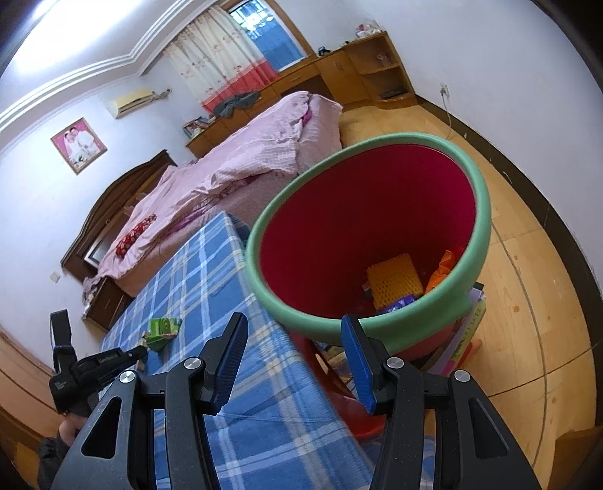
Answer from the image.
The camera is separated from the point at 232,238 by 35.3 cm.
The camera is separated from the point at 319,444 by 10.7 cm.
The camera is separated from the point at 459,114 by 93.4 cm.
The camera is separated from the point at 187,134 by 314.3 cm.
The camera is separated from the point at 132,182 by 215.0 cm.
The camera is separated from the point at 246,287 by 25.0 cm.
